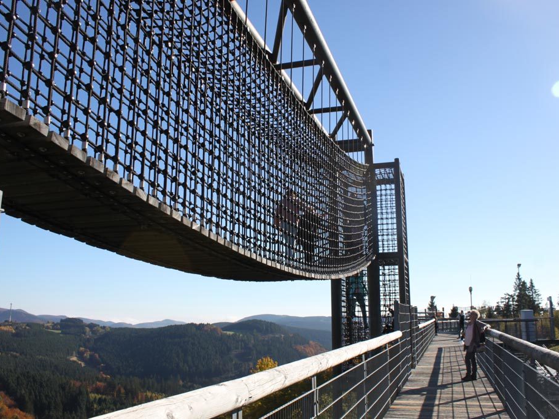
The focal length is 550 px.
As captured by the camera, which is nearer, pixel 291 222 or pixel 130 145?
pixel 130 145

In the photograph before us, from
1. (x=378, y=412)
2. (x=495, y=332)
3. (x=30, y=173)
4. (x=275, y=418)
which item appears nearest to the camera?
(x=275, y=418)

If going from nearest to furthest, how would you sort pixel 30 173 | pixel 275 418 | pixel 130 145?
1. pixel 275 418
2. pixel 30 173
3. pixel 130 145

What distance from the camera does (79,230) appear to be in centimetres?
372

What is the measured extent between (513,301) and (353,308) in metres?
65.2

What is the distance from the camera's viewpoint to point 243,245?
16.5 ft

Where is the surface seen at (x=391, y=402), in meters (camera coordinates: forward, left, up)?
(6.82, -1.40, -2.41)

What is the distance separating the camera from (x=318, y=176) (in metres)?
8.22

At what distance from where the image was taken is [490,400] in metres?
6.89

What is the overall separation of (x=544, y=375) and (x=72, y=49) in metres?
3.35

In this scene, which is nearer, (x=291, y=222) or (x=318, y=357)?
(x=318, y=357)

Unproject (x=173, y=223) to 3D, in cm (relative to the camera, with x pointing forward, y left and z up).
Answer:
(354, 68, -9)

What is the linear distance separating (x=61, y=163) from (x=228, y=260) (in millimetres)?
2377

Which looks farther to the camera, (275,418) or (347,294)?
(347,294)

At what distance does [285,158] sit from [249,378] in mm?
4999

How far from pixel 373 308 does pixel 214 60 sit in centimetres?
786

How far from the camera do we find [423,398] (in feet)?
23.6

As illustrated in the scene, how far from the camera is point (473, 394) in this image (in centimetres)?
741

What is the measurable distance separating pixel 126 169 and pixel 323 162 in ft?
18.5

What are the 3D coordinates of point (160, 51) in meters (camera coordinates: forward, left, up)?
(3.88, 0.84, 1.11)

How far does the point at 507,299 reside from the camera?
3001 inches

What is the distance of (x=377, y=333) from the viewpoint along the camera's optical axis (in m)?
11.5

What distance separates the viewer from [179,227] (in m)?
3.65
